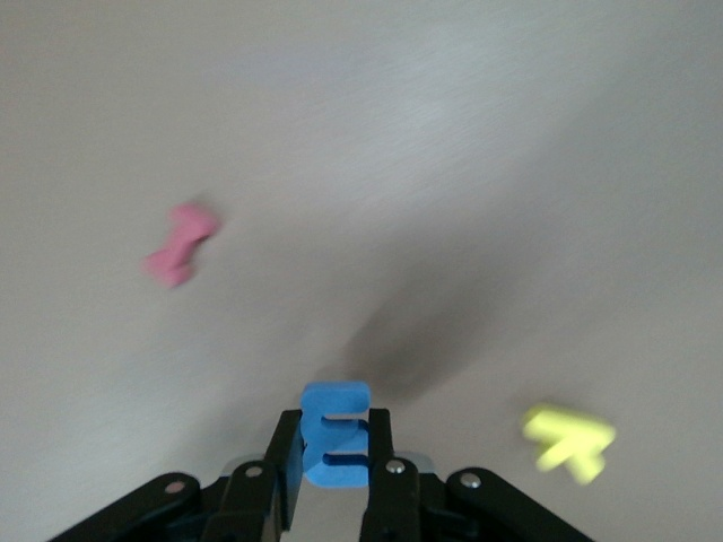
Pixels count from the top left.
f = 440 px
Where along the depth axis is the blue letter at 333,435, counting from the camera (centimeters)?
=> 14.6 centimetres
What's the distance to the surface at 385,79 from the camera position (centimeters)?
=> 16.3 centimetres
Need depth of the surface at 325,291 from the camera. Report lengths in centimeters.
=> 17.4 centimetres
Distance of the surface at 104,333 from the lens (centimeters)?
=> 18.2 centimetres
Estimate how far the surface at 488,466 lies from the blue letter at 333,435 in the physical scene. Report lengths in centimeters.
=> 7.6 centimetres
Need depth of the surface at 193,444 from the camera. Report lengths in centimeters.
=> 18.6 centimetres
From this vantage point, how far off is the surface at 312,147 (centimeters)?
=> 16.7 centimetres
How far is the surface at 312,147 to the surface at 193,444 (centimeters)?
=> 13.4 centimetres
